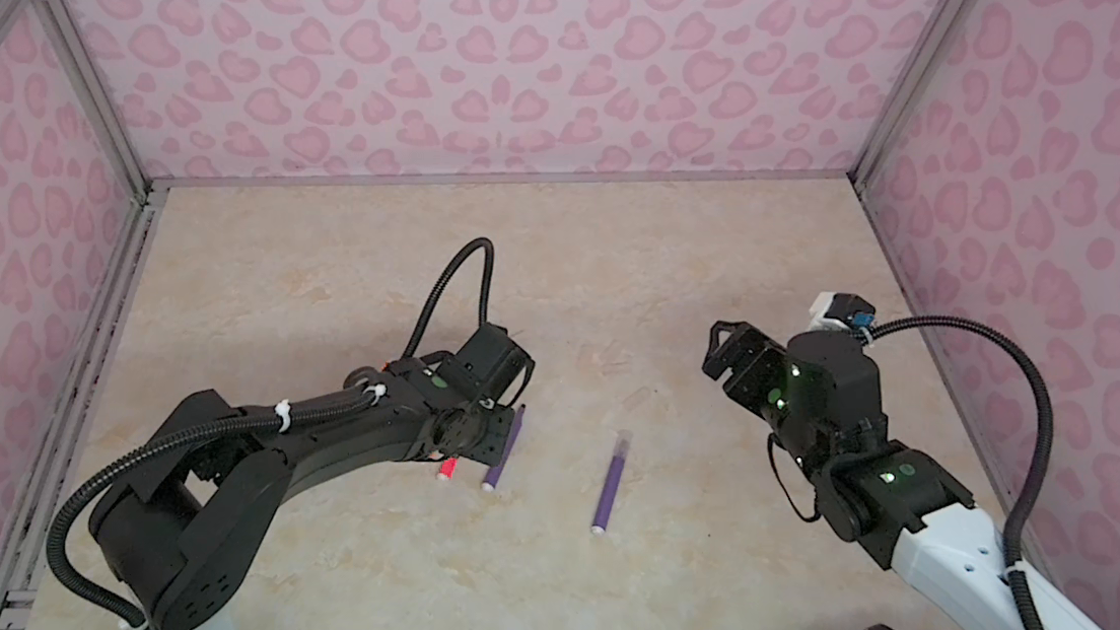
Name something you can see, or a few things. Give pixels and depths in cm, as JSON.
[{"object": "purple highlighter pen", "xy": [600, 521], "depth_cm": 87.4}]
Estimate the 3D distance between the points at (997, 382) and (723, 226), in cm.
40.5
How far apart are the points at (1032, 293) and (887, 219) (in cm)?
31.3
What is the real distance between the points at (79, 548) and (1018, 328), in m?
1.165
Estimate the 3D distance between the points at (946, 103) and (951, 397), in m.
0.407
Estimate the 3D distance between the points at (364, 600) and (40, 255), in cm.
61.7
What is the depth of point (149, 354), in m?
1.038
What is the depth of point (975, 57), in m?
1.010
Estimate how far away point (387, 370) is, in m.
0.657
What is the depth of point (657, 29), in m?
1.066
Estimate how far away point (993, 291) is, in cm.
98.9
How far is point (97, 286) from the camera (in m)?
1.156
